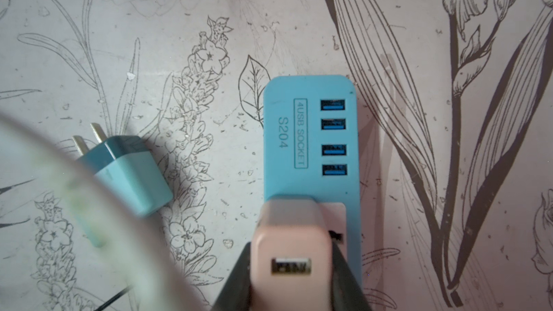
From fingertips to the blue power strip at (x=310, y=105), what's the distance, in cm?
6.6 cm
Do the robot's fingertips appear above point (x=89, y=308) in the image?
yes
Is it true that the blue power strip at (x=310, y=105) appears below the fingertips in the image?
no
